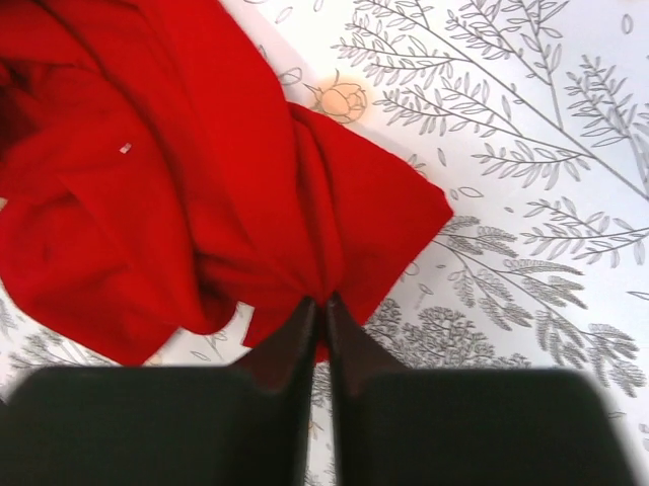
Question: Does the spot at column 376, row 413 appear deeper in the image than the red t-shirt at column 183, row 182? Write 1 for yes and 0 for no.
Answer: 0

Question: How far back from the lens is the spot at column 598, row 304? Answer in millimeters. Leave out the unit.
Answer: 154

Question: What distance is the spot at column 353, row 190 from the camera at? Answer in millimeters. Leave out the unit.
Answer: 145

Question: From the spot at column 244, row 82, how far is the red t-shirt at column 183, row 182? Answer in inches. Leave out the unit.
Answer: 1.8

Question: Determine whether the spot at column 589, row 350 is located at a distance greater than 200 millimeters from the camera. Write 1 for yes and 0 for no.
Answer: 0

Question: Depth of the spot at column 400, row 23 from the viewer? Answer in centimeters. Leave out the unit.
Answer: 15.1

